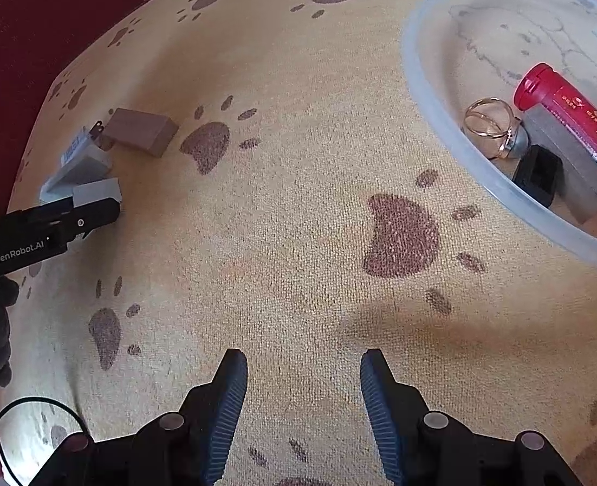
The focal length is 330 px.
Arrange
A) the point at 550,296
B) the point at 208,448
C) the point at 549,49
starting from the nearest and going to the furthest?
1. the point at 208,448
2. the point at 550,296
3. the point at 549,49

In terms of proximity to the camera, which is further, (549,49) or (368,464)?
(549,49)

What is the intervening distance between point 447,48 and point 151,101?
251mm

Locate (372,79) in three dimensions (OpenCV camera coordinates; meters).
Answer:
(0.047, -0.106, 0.193)

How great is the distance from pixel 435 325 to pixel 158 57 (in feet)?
1.17

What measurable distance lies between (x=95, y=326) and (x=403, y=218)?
22.9 centimetres

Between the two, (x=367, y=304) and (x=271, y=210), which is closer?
(x=367, y=304)

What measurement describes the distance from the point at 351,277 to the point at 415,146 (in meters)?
0.08

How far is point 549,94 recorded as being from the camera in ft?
0.40

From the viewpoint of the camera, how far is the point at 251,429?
15.6 cm

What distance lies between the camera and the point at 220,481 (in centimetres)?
15.2

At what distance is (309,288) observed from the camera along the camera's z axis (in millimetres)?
168

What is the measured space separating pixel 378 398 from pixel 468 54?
0.21 meters

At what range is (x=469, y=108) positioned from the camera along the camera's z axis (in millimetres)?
165

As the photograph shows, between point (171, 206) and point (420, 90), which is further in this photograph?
point (171, 206)

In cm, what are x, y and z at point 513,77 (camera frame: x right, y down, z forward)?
(13.5, -10.9, 16.2)

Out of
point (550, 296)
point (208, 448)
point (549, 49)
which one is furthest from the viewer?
point (549, 49)

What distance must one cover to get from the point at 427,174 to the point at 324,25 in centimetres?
15.8

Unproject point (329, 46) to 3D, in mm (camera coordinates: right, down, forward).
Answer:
(21, -145, 215)

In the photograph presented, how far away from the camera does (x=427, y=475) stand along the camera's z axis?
2.11 inches

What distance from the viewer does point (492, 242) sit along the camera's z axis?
143 millimetres

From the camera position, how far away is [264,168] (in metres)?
0.20

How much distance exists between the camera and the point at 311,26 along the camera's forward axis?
0.23 m
